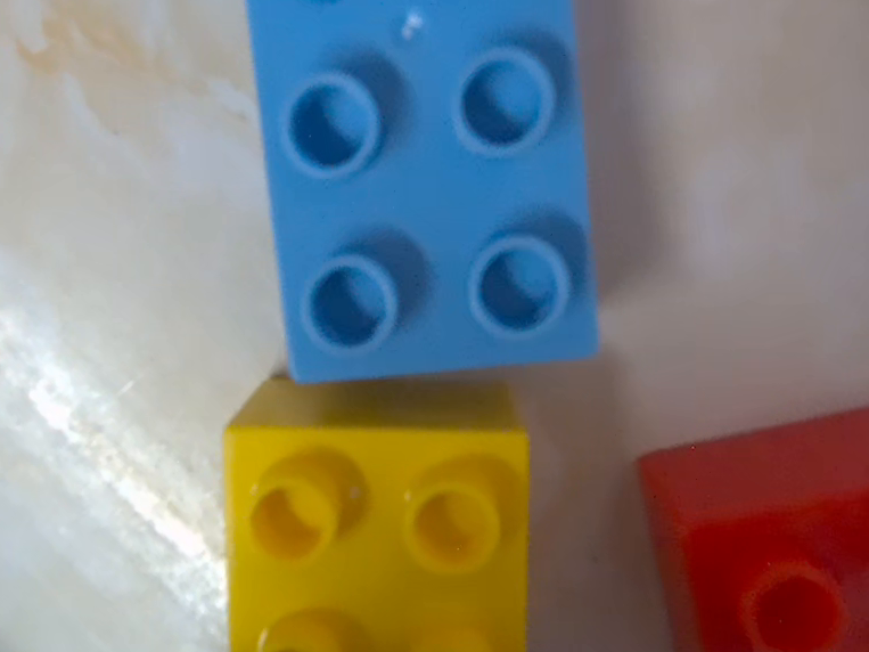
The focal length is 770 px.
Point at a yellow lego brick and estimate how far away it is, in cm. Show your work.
Pixel: (377, 474)
Edge pixels: (230, 633), (524, 636)
Span in pixels = sqrt((524 - 230)^2 + (636 - 633)^2) = 294 px
Physical span ≈ 3.2 cm
Depth = focal length * physical span / span in pixels = 770 * 3.2 / 294 = 8.4 cm
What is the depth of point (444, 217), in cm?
7.7
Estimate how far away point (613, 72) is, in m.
0.093
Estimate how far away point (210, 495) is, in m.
0.104
